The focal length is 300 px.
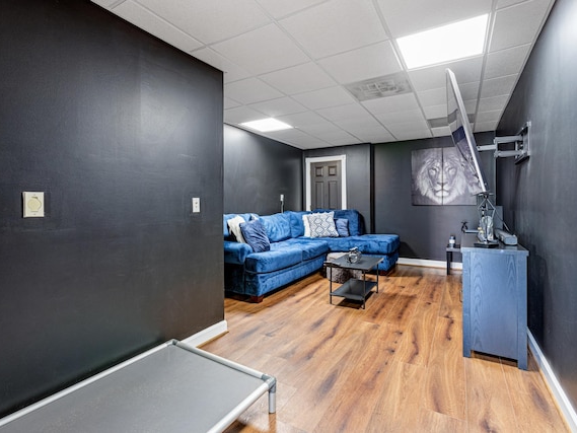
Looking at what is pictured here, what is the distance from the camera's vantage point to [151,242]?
2142 millimetres

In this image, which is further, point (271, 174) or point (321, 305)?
point (271, 174)

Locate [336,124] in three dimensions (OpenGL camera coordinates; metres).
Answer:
(0.73, 1.41, -4.58)

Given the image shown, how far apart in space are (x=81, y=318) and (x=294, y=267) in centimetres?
271

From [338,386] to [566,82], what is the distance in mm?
2190

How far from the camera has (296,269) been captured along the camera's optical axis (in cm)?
416

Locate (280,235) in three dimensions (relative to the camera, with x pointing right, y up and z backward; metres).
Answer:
(-0.14, -0.33, -5.03)

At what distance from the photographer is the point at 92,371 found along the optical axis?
1774 millimetres

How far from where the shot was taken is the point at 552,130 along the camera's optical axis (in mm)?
1861

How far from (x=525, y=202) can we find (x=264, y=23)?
2.61 meters

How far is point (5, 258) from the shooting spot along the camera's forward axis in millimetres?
1446

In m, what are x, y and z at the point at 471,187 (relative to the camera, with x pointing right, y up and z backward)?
(3.08, 0.50, -5.05)

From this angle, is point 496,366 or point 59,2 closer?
point 59,2

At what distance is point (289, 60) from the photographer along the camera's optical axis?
2.54m

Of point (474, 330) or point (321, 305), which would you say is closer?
point (474, 330)

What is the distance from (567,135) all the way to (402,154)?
168 inches

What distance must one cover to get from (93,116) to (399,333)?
9.37 feet

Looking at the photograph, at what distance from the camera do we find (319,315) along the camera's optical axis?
10.1 feet

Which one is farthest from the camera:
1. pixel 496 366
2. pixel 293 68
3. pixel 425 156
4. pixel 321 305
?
pixel 425 156

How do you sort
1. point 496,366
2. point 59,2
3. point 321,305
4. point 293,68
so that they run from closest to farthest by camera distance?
point 59,2, point 496,366, point 293,68, point 321,305

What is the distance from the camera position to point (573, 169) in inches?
61.1

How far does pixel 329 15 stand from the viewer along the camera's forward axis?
1951 mm

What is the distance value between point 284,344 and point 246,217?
7.79 ft
